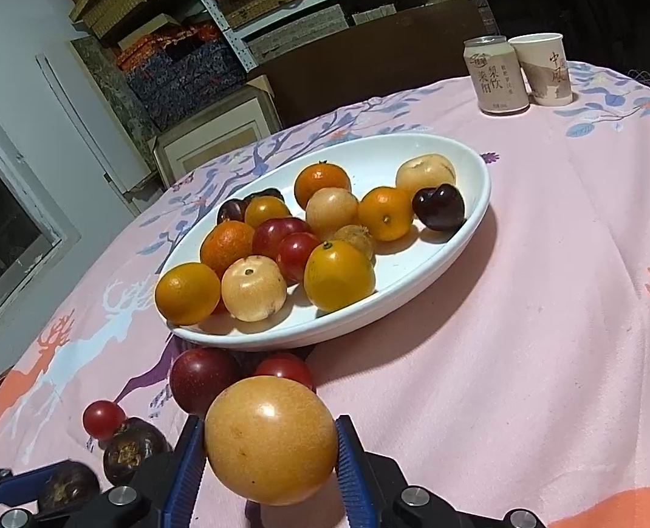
Q1. Is the spot at (338, 363) at a shallower depth than the yellow-orange round fruit seen at (271, 440)?
A1. No.

Q2. is the spot at (355, 416) more distant from the lens than the spot at (75, 210)
A2. No.

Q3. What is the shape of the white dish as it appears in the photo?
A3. The white dish looks oval.

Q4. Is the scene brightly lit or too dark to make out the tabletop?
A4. Brightly lit

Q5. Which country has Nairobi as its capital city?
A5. Nairobi is the capital of Kenya.

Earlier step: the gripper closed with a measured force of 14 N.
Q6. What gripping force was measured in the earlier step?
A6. 14 N

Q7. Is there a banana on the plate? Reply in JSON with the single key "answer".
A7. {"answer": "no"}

